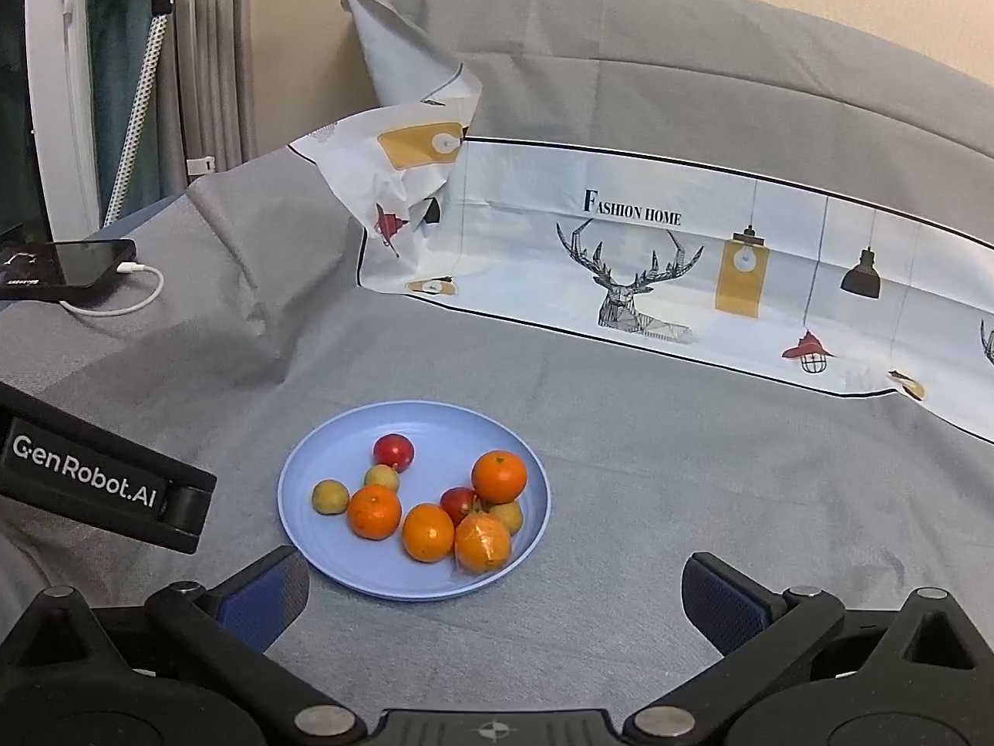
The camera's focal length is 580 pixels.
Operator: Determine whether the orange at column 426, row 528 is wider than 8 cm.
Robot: no
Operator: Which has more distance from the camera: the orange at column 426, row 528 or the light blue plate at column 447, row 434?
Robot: the light blue plate
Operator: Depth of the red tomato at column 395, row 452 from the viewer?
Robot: 44 cm
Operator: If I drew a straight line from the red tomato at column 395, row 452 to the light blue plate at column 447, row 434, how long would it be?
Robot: 5 cm
